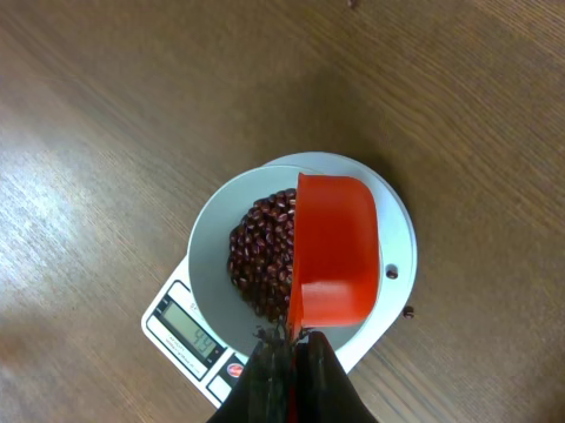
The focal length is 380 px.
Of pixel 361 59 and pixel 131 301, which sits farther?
pixel 131 301

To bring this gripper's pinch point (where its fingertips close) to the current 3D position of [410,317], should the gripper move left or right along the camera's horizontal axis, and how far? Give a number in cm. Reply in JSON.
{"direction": "right", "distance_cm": 9.3}

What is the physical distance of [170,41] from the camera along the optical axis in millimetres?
350

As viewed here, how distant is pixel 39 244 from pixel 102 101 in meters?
0.151

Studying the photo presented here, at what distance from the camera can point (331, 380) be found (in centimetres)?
6.7

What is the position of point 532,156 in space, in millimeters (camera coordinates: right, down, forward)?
(183, -40, 269)

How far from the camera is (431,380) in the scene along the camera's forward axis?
0.280 m

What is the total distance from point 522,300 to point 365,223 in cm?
21.5

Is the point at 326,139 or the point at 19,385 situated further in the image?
the point at 19,385

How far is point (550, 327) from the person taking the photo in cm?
26.1

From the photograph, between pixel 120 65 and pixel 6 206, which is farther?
pixel 6 206

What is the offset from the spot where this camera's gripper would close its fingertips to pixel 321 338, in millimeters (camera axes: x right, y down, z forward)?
(5, -6, -9)

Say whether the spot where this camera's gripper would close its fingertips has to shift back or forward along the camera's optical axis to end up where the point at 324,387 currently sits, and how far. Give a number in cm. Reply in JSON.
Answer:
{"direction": "back", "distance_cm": 3.0}

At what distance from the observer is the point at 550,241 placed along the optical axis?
0.264 metres

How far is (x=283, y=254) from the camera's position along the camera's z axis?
0.261m

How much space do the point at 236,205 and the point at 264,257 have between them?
4.2 centimetres

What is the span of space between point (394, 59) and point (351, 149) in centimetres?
7.9

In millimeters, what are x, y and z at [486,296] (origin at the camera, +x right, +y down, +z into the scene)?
(151, 63, 273)

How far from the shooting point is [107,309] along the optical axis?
35.4 centimetres

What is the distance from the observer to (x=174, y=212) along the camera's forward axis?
341 mm

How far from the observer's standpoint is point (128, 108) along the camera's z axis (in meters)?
0.357

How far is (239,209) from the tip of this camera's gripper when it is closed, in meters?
0.174

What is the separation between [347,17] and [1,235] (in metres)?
0.387

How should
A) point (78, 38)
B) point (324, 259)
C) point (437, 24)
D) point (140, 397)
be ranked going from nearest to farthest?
1. point (324, 259)
2. point (437, 24)
3. point (140, 397)
4. point (78, 38)

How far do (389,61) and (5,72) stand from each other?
0.379 m

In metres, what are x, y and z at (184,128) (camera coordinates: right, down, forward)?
(-0.086, -0.073, 0.342)

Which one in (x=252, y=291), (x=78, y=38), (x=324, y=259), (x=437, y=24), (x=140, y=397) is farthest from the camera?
(x=78, y=38)
